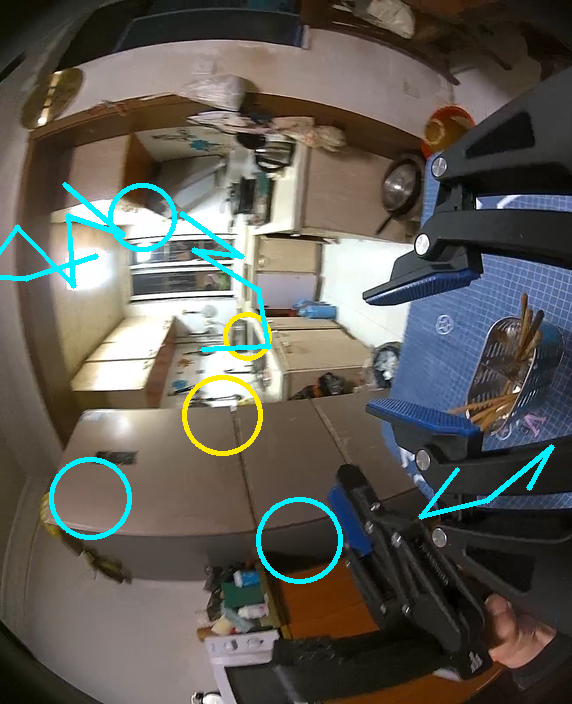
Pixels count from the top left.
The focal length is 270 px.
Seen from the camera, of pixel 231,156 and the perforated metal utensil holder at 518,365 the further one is pixel 231,156.
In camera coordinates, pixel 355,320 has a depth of 230.3 centimeters.
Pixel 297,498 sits 73.5 centimeters from the camera.
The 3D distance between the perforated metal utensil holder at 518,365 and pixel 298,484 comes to 70.0 centimeters.
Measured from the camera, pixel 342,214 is 127.7 centimeters away.
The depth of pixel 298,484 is 78.1 centimeters.
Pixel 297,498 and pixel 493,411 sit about 63.5 centimeters from each other.
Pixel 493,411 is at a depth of 28.2 centimeters.
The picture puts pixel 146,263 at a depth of 274.5 centimeters.
